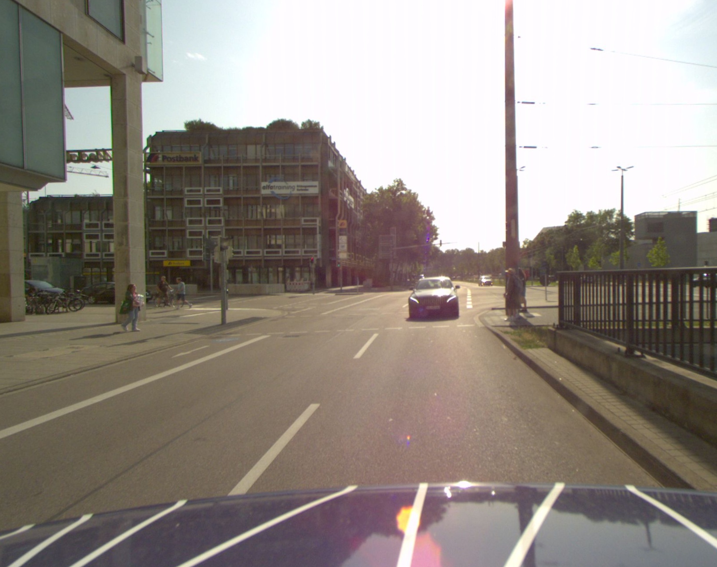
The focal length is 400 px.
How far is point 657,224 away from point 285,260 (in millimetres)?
67153

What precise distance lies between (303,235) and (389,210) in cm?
1275

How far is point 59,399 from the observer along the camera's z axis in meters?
7.18

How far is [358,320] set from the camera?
1552 centimetres

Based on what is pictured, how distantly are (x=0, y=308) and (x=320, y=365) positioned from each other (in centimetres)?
1629

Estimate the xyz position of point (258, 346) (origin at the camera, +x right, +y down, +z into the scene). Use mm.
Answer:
(-2440, 1638, 11014)

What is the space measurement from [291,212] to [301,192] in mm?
3361

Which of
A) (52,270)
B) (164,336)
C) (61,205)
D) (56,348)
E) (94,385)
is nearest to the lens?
(94,385)

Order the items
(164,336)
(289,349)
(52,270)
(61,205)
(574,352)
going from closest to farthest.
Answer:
1. (574,352)
2. (289,349)
3. (164,336)
4. (52,270)
5. (61,205)

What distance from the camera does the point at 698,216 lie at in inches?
2586

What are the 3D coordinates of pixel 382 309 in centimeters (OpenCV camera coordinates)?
(138, 128, 1979)

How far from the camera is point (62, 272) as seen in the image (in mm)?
52368

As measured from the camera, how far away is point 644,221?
69.2m

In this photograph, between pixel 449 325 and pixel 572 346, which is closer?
pixel 572 346

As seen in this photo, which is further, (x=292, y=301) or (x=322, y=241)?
(x=322, y=241)

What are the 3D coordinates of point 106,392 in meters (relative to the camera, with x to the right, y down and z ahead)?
(-3.98, 1.77, 7.35)

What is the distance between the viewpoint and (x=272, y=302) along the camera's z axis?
28.2 meters

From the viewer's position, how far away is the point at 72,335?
14004 mm

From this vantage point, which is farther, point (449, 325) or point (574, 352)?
point (449, 325)

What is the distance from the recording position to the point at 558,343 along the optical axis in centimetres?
611

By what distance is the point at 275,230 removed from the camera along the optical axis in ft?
183

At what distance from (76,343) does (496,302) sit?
17742 millimetres

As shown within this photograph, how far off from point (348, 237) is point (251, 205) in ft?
44.7
